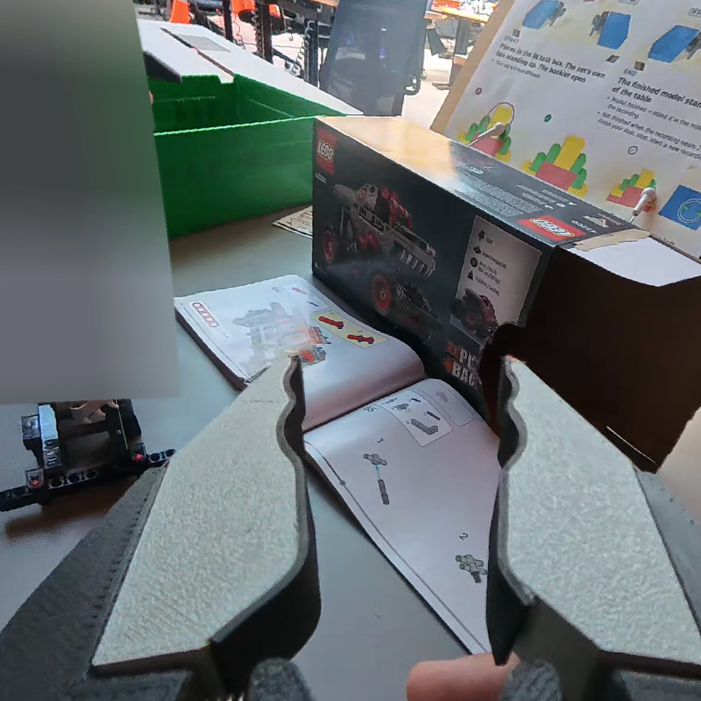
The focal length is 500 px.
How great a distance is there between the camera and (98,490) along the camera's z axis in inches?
11.45

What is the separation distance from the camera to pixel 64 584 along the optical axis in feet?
0.23

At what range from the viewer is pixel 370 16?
175.5 cm

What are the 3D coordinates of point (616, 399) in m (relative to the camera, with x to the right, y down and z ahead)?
(0.194, 0.038, 0.339)

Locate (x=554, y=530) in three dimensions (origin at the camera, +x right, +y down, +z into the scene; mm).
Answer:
(33, 29, 73)

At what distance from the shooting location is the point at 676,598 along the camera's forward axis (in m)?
0.06

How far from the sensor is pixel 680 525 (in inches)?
2.84

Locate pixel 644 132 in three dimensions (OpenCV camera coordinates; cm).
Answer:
(22.5, -16.2, 37.7)

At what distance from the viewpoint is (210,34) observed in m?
1.81

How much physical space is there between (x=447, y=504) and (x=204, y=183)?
42.2cm

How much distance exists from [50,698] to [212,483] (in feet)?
0.12

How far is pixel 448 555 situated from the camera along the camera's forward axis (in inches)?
10.32

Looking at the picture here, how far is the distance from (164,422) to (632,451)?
32.7cm

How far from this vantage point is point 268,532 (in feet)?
0.25

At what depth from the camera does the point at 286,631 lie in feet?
0.23
